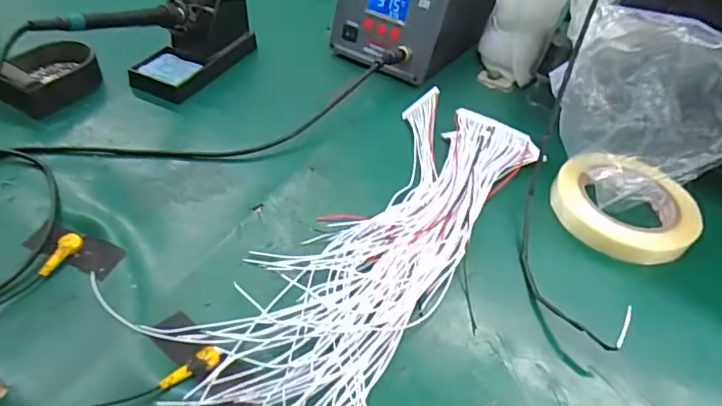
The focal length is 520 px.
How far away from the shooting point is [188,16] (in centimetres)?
54.2

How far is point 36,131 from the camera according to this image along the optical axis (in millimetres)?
489

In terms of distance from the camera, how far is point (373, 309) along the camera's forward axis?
14.68 inches

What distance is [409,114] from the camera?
0.546 meters

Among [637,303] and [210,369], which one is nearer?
[210,369]

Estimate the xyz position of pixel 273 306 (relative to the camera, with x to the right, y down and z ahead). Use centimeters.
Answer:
(-6.3, 7.4, 36.1)

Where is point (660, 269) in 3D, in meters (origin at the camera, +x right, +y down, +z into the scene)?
(0.246, 0.056, 0.455)

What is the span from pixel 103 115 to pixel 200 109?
103mm

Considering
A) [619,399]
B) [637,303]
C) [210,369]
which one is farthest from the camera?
[637,303]

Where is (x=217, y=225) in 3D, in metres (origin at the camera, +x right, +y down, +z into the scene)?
(-0.120, 0.019, 0.422)

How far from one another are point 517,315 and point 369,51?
351 millimetres

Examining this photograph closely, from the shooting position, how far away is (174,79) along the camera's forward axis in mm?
549

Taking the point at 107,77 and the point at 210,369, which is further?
the point at 107,77

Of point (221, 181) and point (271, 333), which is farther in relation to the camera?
point (221, 181)

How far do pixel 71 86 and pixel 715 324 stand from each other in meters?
0.651

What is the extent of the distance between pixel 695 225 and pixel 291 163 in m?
0.349

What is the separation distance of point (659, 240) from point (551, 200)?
0.089 metres

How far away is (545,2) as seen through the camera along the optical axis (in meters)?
0.570

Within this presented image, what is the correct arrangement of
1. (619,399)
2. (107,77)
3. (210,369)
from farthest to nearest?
1. (107,77)
2. (619,399)
3. (210,369)

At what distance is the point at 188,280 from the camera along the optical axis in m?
0.379

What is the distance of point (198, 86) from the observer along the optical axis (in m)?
0.570

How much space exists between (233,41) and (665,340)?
1.697ft

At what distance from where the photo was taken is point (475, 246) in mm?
433
